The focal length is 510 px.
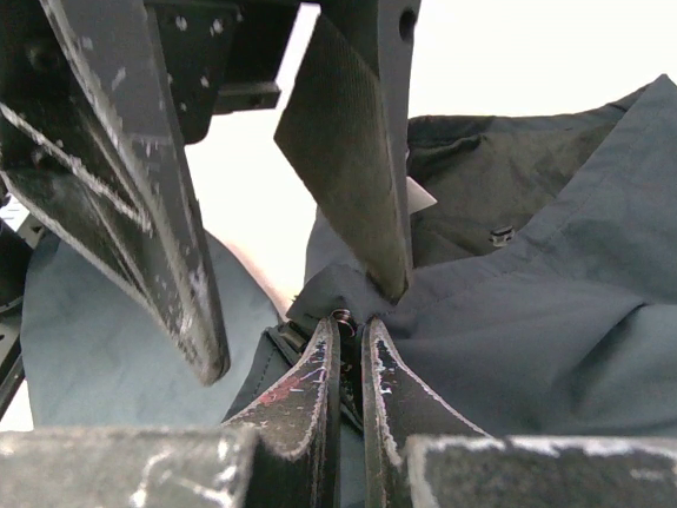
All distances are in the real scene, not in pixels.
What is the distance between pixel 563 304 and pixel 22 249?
41.0 centimetres

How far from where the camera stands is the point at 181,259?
11.0 cm

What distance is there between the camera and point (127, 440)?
0.034m

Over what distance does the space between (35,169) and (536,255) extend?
10.83 inches

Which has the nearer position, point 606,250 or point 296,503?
point 296,503

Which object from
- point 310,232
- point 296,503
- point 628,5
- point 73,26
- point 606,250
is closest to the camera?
point 296,503

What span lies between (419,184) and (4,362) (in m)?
0.349

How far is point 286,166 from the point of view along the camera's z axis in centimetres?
49.0

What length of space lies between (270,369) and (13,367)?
0.316 meters

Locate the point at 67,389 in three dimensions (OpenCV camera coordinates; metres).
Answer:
(-0.184, 0.093, 0.356)

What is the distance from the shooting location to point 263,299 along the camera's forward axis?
0.368 meters

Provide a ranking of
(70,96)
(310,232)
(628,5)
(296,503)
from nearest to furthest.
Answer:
(296,503)
(70,96)
(310,232)
(628,5)

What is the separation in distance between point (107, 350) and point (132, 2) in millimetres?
322

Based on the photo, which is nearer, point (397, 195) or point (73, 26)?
point (73, 26)

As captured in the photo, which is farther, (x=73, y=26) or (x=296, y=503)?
(x=73, y=26)

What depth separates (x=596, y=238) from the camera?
319 millimetres

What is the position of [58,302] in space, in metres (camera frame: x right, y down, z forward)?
(-0.211, 0.037, 0.396)

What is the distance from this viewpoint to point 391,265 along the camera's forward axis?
0.500ft

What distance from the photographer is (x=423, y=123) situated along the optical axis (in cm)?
42.1

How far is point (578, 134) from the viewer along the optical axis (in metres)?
0.424

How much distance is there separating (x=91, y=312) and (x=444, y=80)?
405 millimetres

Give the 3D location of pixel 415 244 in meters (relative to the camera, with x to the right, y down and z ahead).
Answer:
(0.055, -0.007, 0.360)

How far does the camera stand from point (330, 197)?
16.6cm
